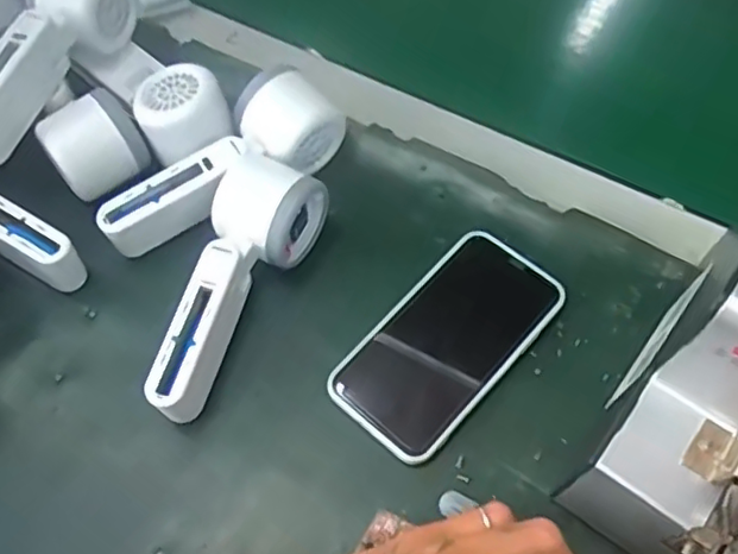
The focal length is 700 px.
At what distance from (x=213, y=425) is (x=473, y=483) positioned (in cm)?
15.0

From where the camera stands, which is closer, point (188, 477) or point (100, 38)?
point (188, 477)

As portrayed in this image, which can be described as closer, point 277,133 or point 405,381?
point 405,381

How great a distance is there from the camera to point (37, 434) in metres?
0.38

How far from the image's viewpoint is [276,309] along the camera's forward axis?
1.371 ft

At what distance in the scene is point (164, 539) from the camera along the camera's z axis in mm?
363

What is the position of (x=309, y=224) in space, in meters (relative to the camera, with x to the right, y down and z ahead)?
(-0.037, -0.033, 0.437)

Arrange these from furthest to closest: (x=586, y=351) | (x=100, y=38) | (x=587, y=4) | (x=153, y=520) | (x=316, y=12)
1. (x=587, y=4)
2. (x=316, y=12)
3. (x=100, y=38)
4. (x=586, y=351)
5. (x=153, y=520)

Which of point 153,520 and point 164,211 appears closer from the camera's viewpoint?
point 153,520

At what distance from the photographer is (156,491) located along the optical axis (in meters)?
0.37

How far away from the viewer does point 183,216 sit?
437 millimetres

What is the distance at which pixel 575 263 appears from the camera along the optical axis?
440 millimetres

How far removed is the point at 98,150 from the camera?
439 millimetres

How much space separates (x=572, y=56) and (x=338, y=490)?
530 mm

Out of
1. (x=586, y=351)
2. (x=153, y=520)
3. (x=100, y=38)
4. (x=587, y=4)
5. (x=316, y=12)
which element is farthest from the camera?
(x=587, y=4)

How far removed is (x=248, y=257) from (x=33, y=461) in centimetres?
16.8

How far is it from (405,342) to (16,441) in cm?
23.1

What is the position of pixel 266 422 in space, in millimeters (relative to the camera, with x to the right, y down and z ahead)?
(-58, 83, 391)

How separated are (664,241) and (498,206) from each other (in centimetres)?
10.4

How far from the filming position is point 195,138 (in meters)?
0.45

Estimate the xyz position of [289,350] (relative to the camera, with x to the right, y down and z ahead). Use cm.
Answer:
(-4.7, 4.3, 40.7)

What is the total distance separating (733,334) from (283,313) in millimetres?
237

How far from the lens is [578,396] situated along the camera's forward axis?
1.334 ft
